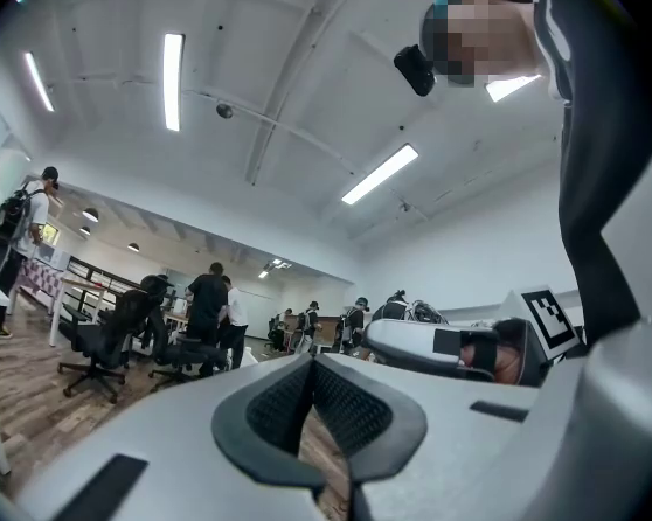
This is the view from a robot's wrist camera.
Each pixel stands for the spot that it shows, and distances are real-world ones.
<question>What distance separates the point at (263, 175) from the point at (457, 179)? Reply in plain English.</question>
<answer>The straight-line distance between the point at (263, 175) and the point at (457, 179) is 3.19 meters.</answer>
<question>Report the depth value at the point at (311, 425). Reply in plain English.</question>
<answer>From the viewpoint of this photo, the point at (311, 425) is 1.33 meters away.</answer>
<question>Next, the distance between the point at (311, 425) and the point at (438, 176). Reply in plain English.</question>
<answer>A straight line from the point at (311, 425) to the point at (438, 176) would be 3.59 meters long.</answer>
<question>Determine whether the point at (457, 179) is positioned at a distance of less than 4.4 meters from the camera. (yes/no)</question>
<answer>yes</answer>
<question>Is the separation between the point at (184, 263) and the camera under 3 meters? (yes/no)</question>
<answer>no</answer>
